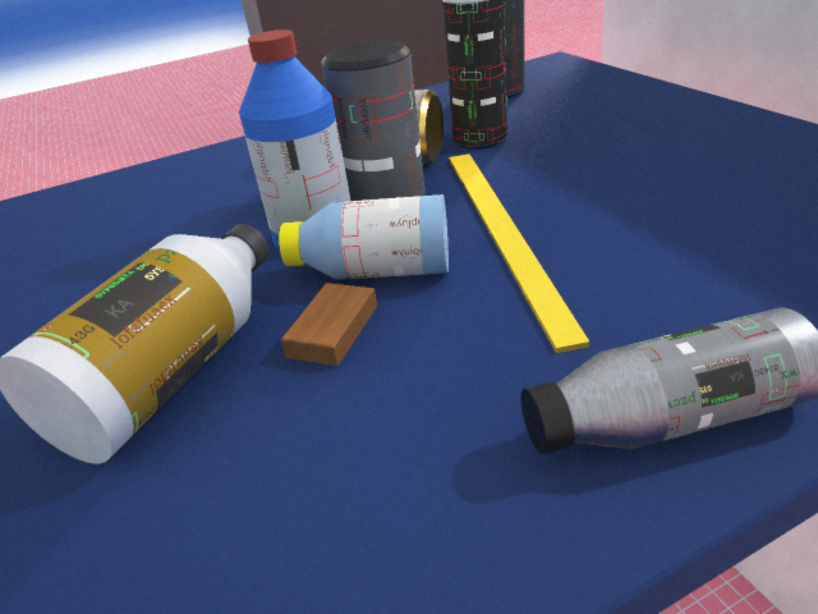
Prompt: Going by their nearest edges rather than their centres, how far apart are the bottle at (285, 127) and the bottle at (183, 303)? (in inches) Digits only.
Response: 2

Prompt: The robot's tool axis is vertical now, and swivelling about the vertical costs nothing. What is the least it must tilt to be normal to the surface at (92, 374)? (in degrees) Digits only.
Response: 51

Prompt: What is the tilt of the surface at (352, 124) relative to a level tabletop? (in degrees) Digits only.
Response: 90

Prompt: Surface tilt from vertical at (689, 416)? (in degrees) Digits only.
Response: 8

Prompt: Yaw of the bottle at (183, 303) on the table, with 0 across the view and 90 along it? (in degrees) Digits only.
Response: 66

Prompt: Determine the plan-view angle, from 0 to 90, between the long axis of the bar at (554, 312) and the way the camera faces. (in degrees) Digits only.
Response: 4

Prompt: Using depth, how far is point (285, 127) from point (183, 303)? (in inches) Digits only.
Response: 6

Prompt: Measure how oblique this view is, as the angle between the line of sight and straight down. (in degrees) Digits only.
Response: 55

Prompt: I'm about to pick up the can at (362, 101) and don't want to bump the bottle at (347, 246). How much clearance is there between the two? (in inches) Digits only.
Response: 2

